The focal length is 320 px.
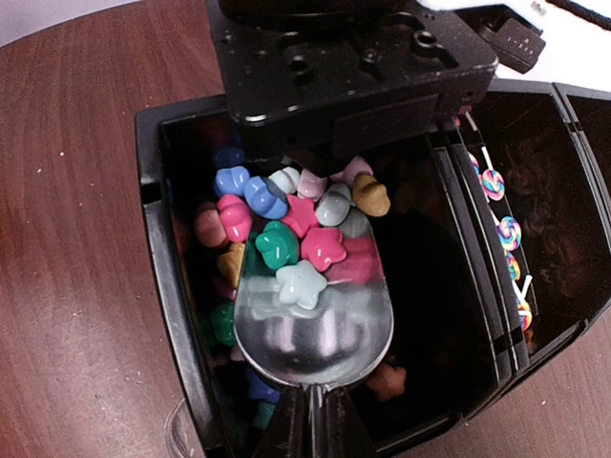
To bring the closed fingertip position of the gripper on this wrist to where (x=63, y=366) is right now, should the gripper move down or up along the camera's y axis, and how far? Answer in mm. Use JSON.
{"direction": "down", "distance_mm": 32}

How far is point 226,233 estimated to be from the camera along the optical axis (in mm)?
146

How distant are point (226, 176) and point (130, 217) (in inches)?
3.79

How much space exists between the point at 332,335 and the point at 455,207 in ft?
0.222

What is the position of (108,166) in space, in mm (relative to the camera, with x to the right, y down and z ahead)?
(-147, -44, 201)

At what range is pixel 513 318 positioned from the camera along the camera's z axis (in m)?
0.110

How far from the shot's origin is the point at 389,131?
7.2cm

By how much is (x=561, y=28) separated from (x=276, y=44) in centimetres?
52.4

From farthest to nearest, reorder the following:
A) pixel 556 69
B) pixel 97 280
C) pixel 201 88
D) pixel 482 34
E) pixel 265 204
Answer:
pixel 556 69
pixel 201 88
pixel 97 280
pixel 265 204
pixel 482 34

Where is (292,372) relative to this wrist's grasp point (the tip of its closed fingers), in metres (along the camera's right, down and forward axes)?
(-0.007, -0.008, 0.004)

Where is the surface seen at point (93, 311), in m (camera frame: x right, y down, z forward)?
(-0.135, 0.053, 0.165)

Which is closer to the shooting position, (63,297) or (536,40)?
(536,40)

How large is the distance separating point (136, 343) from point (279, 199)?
12.4 centimetres

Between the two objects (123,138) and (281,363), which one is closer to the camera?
(281,363)

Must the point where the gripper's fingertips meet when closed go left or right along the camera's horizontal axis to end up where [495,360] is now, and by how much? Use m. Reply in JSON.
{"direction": "right", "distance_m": 0.072}

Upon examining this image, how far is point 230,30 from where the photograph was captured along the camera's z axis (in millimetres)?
68

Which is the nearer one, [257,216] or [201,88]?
[257,216]

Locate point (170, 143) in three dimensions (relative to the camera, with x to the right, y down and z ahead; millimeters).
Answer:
(-54, -32, 114)

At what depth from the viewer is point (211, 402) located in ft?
0.282

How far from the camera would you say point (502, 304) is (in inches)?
4.36

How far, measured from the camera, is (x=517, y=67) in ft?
0.354

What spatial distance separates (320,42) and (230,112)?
0.088 feet

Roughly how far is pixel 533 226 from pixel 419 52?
0.672 ft

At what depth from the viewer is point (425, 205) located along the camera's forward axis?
0.133 m

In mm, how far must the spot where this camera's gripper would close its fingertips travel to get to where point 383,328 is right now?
35

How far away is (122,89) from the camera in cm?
22.7

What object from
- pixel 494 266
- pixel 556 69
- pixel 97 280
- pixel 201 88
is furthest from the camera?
pixel 556 69
